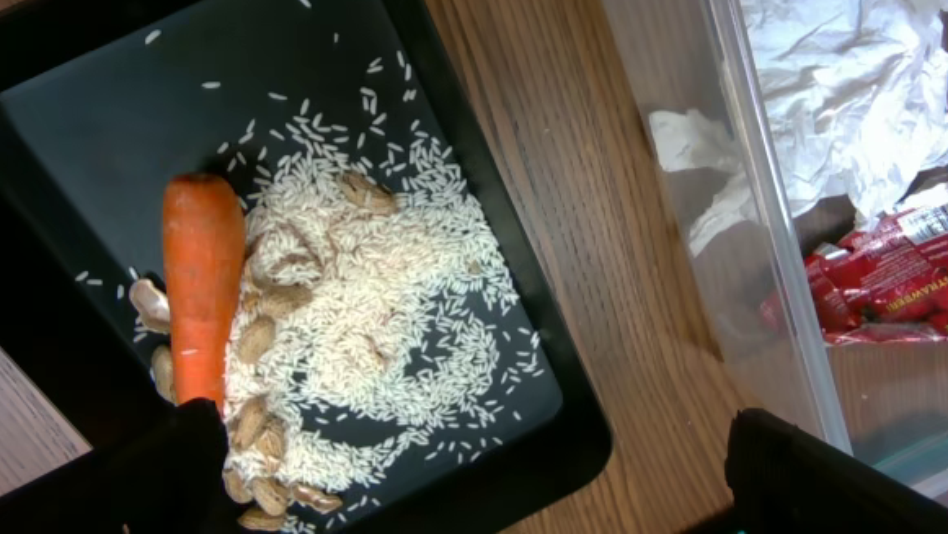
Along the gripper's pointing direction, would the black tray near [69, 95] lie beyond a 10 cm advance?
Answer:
yes
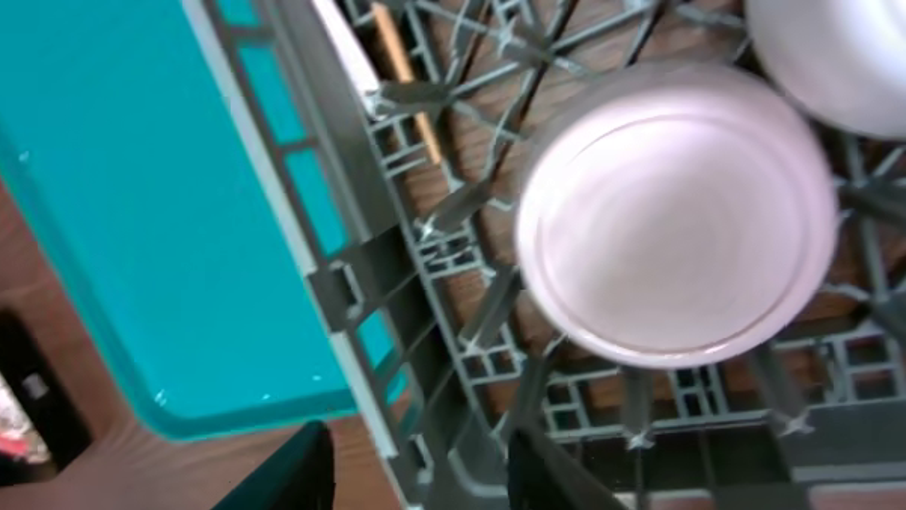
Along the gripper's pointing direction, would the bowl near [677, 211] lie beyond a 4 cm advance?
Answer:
yes
